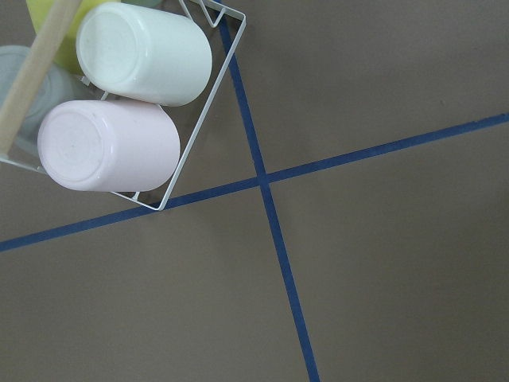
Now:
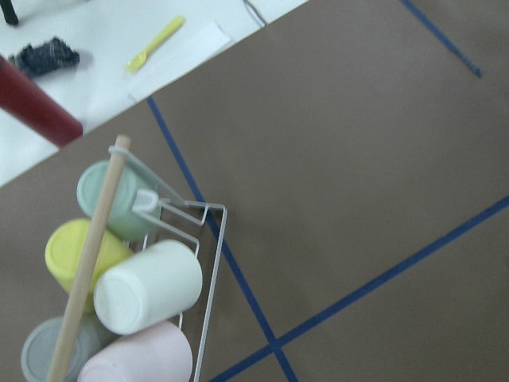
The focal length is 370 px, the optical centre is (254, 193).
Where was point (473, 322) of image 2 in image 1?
[471, 211]
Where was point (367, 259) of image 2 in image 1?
[388, 120]
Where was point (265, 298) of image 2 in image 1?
[265, 130]
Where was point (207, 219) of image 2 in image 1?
[220, 25]
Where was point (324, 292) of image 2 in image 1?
[331, 141]
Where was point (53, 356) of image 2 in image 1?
[15, 83]
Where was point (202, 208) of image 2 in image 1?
[217, 10]
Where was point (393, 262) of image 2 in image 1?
[414, 130]
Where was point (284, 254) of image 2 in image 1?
[300, 88]
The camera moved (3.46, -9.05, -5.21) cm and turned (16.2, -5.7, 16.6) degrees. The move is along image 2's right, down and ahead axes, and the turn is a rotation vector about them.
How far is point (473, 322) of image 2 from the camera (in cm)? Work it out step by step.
In image 1: (471, 211)
Lens distortion: small
Without the rotation = (471, 211) rotated by (-16.2, 5.7, -16.6) degrees = (543, 247)
Disparity in y = 247 - 322 = -75 px
Pixels from centre = 247 - 193 = 54 px
Depth = (focal length · move down - pixels from centre · move ahead) / disparity = (370 · (-9.05) - 54 · (-5.21)) / (-75) = (-3348.5 - (-281.34)) / (-75) = -3067.16 / (-75) = 40.9 cm
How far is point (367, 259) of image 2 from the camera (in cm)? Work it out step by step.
In image 1: (388, 120)
Lens distortion: small
Without the rotation = (388, 120) rotated by (-16.2, 5.7, -16.6) degrees = (414, 183)
Disparity in y = 183 - 259 = -76 px
Pixels from centre = 183 - 193 = -10 px
Depth = (focal length · move down - pixels from centre · move ahead) / disparity = (370 · (-9.05) - (-10) · (-5.21)) / (-76) = (-3348.5 - 52.1) / (-76) = -3400.6 / (-76) = 44.7 cm
